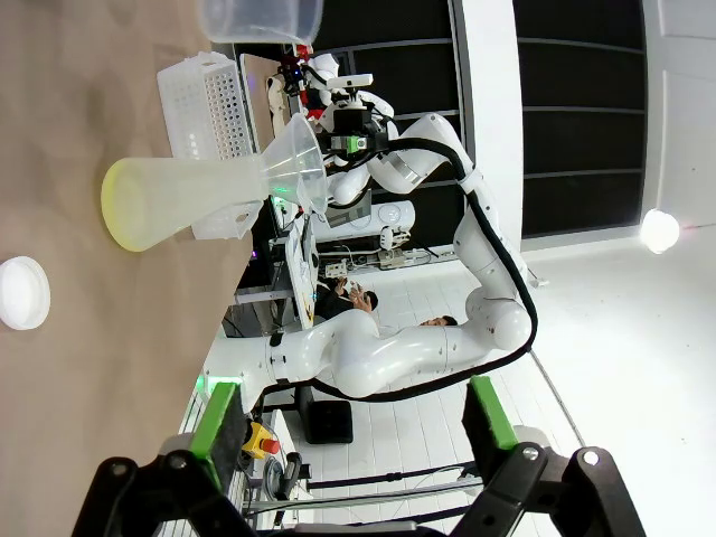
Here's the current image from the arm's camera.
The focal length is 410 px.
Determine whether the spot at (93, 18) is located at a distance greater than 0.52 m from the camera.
No.
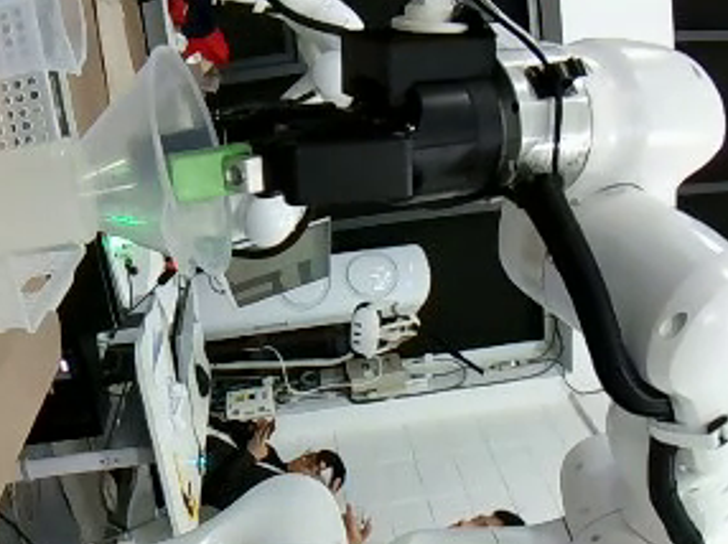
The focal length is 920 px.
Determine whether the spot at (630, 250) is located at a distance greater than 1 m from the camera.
No.
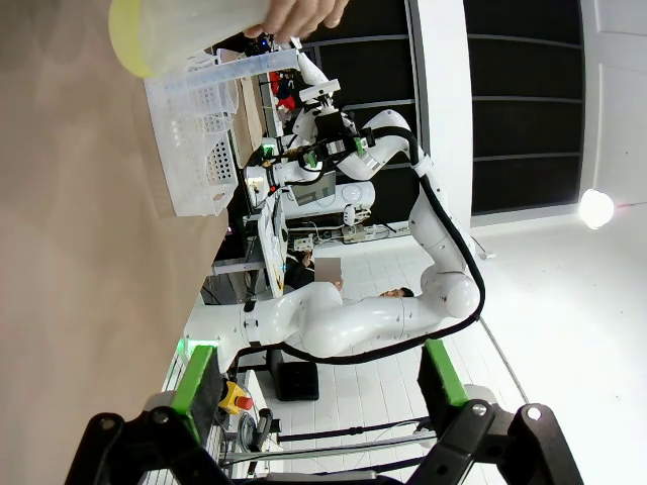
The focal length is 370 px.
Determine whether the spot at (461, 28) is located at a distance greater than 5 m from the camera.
No.
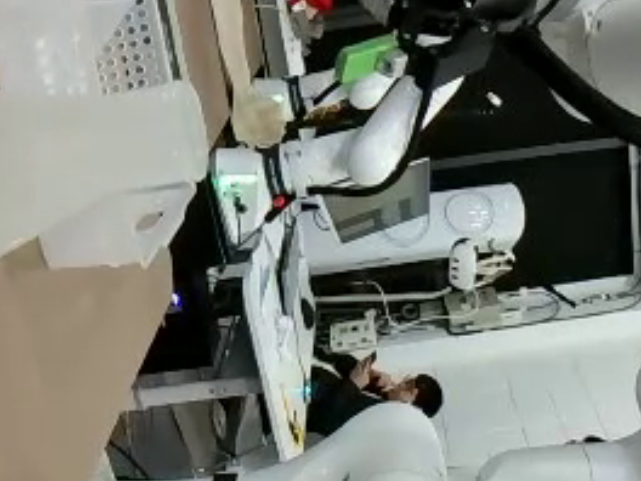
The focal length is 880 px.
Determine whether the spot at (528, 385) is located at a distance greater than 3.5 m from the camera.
Yes.
